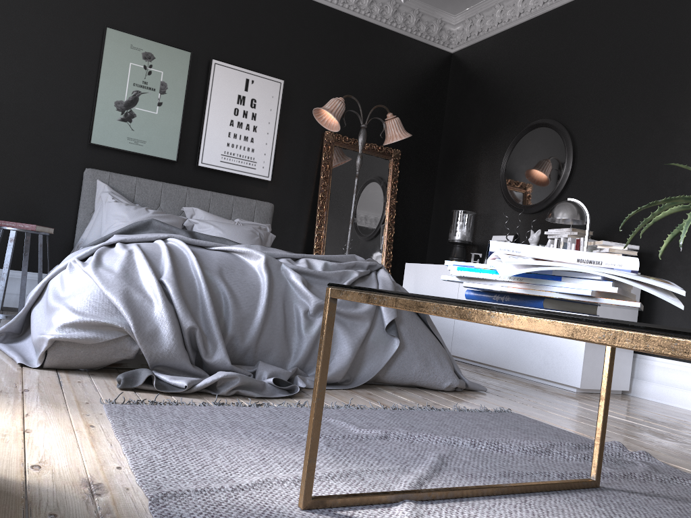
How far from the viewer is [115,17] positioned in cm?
543

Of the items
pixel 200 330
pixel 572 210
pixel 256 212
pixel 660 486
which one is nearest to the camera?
pixel 660 486

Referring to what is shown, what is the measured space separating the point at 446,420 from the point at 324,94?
15.0 ft

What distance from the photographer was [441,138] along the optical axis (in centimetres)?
724

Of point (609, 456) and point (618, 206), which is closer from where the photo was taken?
point (609, 456)

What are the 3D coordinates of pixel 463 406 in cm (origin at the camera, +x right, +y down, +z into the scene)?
(63, 73, 321)

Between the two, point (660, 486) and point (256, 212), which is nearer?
point (660, 486)

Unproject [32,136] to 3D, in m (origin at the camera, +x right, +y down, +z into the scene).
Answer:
(-2.70, -1.16, 5.15)

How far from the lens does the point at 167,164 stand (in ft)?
18.7

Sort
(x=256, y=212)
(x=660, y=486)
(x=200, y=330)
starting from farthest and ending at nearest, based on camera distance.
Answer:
(x=256, y=212) > (x=200, y=330) > (x=660, y=486)

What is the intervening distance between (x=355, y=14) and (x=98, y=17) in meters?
2.68

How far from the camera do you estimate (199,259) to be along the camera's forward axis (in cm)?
324

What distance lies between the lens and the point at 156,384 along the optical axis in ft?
8.52

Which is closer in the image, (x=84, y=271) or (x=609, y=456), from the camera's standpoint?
(x=609, y=456)

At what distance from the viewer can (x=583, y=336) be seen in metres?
0.81

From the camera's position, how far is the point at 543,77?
5893 mm

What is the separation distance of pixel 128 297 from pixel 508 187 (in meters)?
4.32

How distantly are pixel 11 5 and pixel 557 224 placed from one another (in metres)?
5.12

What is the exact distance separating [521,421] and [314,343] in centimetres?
115

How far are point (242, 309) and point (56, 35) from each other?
3.64 metres

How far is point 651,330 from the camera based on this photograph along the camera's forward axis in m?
0.73

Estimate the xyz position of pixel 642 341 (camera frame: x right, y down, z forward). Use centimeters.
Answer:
(36, 9, 73)

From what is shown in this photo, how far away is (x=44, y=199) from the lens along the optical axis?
17.1 feet
